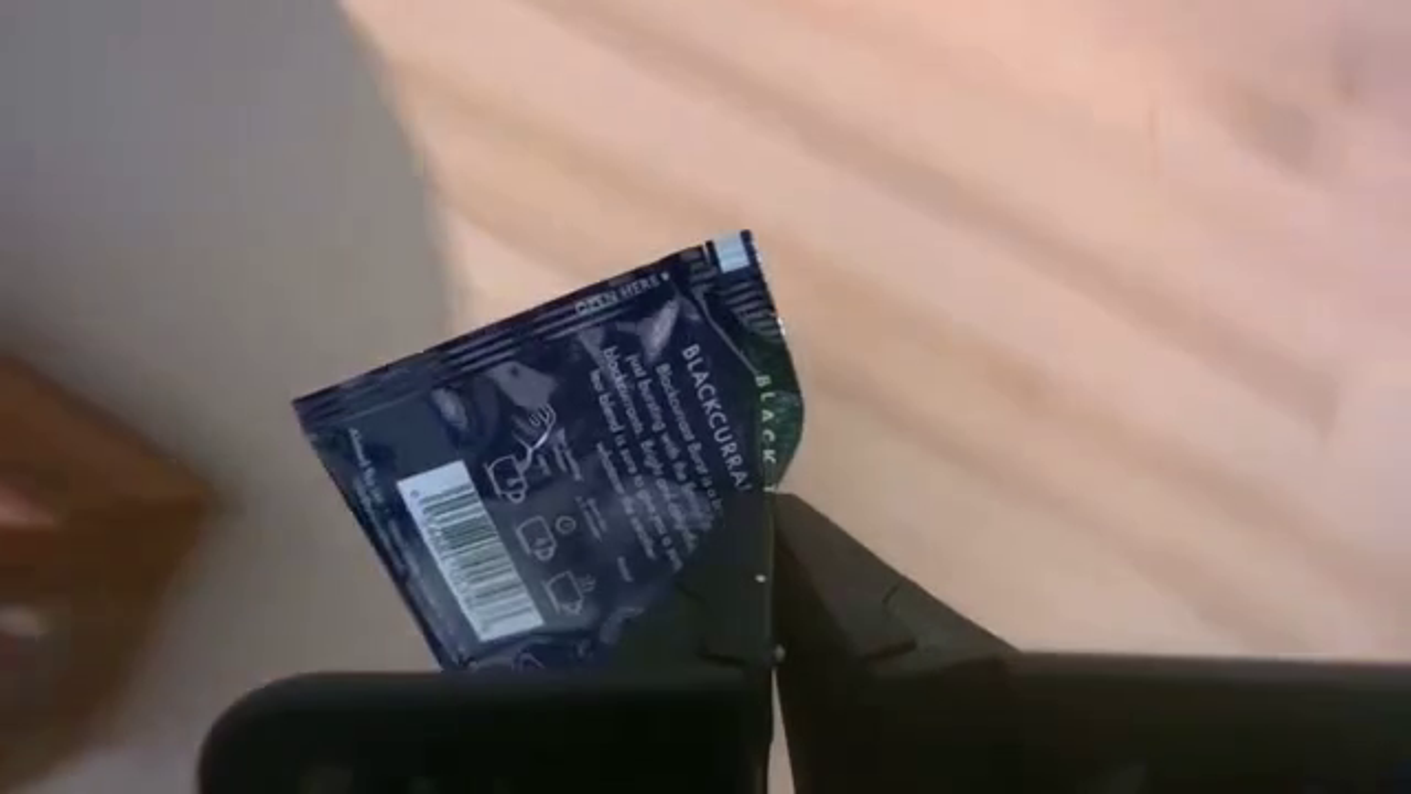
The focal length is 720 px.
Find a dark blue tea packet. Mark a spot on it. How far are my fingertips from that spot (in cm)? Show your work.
Where the fingertips would meet: pixel (768, 525), depth ≈ 10.9 cm
Dark blue tea packet: pixel (541, 451), depth ≈ 11.1 cm
Forward = object depth - fingertip depth = 11.1 - 10.9 = 0.2 cm
Right of the fingertips ≈ -3.5 cm
Down from the fingertips ≈ -1.1 cm
Distance = √(forward² + right² + down²) = √(0.2² + (-3.5)² + (-1.1)²) = 3.7 cm
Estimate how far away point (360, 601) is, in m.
0.181
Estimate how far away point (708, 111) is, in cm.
17.7
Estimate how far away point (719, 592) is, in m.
0.072
